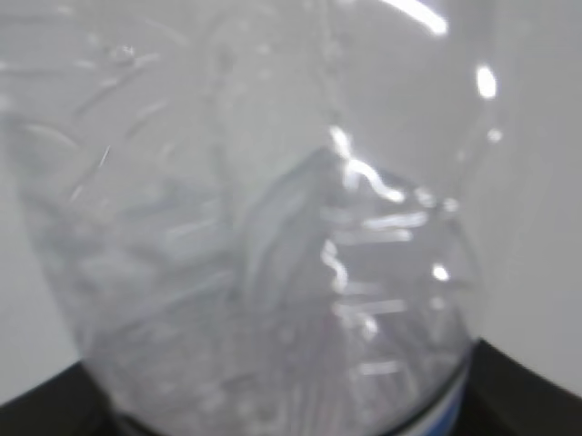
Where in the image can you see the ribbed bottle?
(273, 227)

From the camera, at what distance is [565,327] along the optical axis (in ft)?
0.716

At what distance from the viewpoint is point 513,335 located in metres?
0.226

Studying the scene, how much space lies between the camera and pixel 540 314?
0.732 ft

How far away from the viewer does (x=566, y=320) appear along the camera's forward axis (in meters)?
0.219
